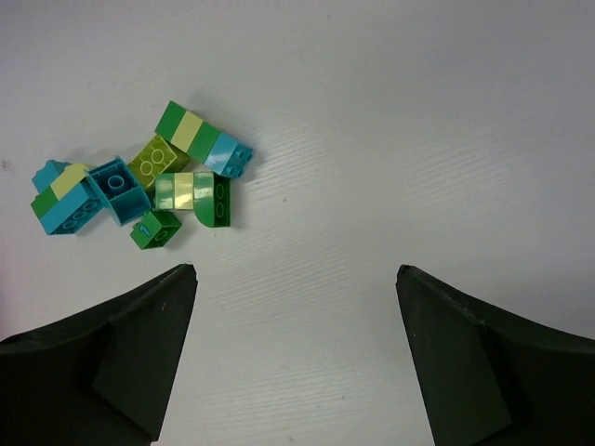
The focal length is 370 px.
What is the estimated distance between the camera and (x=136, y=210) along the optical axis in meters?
0.33

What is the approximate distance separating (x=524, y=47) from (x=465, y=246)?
6.05 inches

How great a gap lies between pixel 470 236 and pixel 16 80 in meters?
0.49

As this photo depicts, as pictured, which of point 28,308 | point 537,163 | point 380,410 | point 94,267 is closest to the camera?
point 537,163

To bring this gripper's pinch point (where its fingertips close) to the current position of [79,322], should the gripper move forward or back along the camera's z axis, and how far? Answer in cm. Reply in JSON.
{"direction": "back", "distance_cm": 6.1}

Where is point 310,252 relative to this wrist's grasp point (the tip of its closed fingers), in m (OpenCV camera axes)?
(0.013, 0.005, 0.165)

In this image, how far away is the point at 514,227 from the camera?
27.1cm

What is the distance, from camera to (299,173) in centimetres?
31.6

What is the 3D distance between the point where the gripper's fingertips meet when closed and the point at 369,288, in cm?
16.7

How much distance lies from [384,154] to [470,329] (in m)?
0.23

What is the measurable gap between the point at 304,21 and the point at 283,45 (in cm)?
2.7

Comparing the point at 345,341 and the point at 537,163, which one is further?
the point at 345,341

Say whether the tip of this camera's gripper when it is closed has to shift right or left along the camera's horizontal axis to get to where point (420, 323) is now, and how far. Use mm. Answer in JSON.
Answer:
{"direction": "right", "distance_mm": 42}

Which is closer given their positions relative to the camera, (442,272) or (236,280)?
(442,272)

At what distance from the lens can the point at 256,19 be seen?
32.5cm

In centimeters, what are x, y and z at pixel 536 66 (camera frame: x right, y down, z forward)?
(17.8, -11.4, 26.6)

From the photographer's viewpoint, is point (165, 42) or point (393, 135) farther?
point (165, 42)

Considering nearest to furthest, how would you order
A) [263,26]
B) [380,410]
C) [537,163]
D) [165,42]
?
[537,163]
[380,410]
[263,26]
[165,42]

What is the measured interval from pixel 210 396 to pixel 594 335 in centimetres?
31.6

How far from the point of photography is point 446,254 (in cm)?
28.4

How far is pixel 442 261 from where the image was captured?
0.935 ft

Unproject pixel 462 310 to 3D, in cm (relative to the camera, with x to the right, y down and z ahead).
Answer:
(4.3, 2.3, 9.3)

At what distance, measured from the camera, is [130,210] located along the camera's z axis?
12.94 inches

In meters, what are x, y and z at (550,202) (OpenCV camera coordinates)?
(0.187, -0.014, 0.265)

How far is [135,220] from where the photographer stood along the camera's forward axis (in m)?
0.36

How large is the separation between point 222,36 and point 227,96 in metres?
0.06

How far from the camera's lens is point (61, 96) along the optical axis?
38.5 centimetres
